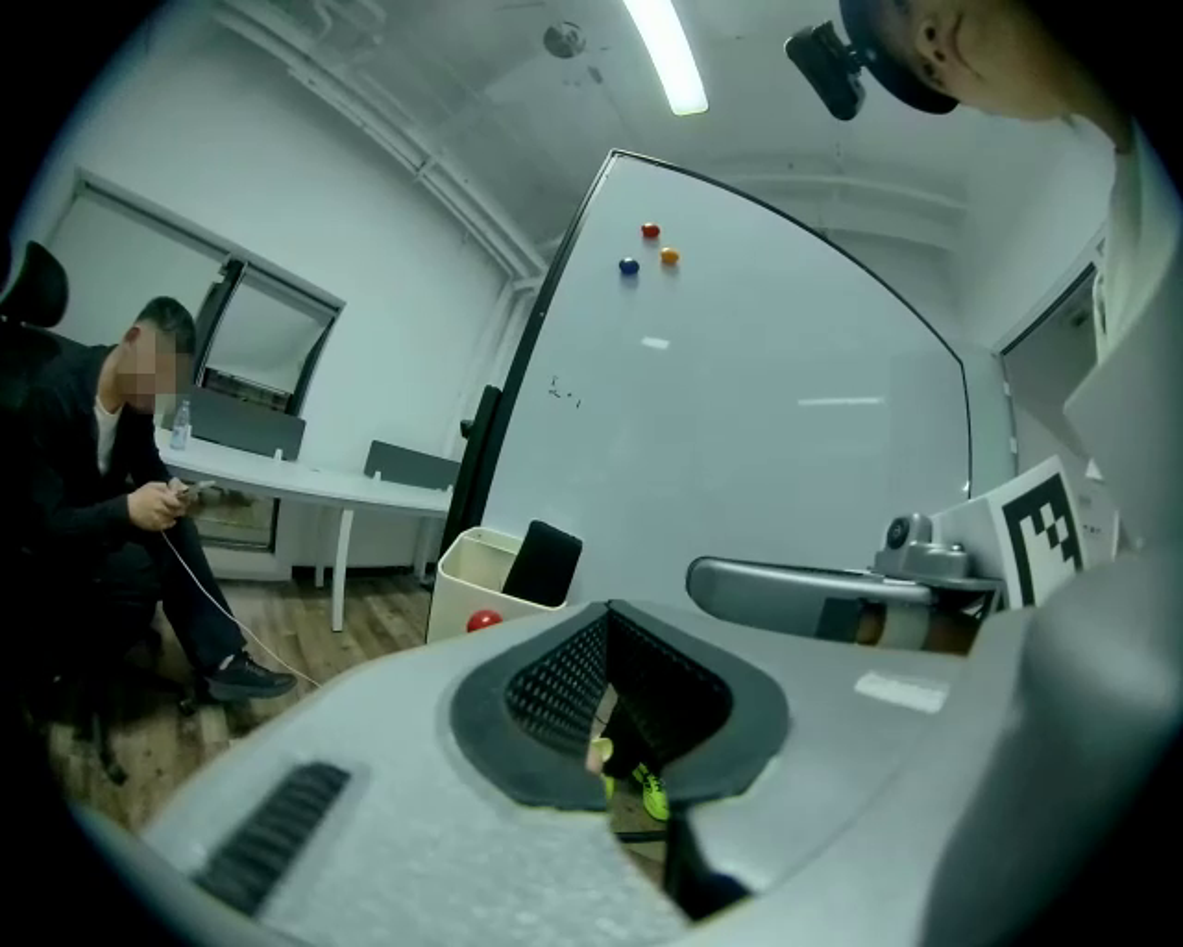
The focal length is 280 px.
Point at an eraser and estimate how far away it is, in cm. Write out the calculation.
Location: (546, 563)
Opposite edges: (518, 555), (571, 576)
Size in the image = √((571 − 518)² + (576 − 555)²) = 57 px
True size ≈ 5.1 cm
Distance from the camera = focal length × true size ÷ size in the image = 280 × 5.1 ÷ 57 = 25.1 cm
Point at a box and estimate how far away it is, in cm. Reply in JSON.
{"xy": [475, 563], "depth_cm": 26.7}
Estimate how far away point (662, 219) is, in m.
0.37
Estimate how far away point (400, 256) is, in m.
1.41
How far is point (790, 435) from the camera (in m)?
0.35
